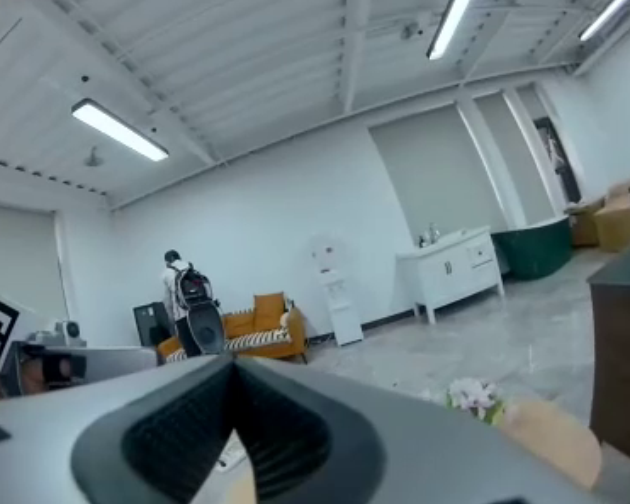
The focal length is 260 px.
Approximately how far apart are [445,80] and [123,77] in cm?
405.2

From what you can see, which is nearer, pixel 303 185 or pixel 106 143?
pixel 106 143

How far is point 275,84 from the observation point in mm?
2407

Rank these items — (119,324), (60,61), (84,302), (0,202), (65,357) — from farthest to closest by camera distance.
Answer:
(119,324)
(84,302)
(0,202)
(60,61)
(65,357)

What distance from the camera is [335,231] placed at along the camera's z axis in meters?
3.394

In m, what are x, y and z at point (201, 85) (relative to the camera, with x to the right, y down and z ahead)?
(-0.979, -1.577, 1.936)

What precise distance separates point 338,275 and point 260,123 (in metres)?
2.181

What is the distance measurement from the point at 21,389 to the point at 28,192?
11.860ft

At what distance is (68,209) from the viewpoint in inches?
92.89

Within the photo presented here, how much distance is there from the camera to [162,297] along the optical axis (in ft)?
10.871

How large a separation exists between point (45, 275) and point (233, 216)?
2.648 m

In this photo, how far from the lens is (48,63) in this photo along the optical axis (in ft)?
2.831

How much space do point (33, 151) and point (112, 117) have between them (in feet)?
4.434

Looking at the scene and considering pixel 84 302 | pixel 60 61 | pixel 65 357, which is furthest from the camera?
pixel 84 302

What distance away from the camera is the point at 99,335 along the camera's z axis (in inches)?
99.36

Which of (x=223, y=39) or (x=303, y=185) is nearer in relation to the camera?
(x=223, y=39)

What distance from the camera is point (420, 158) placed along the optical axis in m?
3.498

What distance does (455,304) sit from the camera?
317.6 cm

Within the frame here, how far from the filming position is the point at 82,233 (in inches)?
101.33

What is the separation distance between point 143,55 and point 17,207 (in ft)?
8.162

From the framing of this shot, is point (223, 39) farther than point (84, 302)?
No

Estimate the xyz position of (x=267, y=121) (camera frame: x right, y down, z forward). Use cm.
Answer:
(-55.5, -172.3, 308.0)

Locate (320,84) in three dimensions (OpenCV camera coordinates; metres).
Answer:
(0.156, -1.950, 2.706)
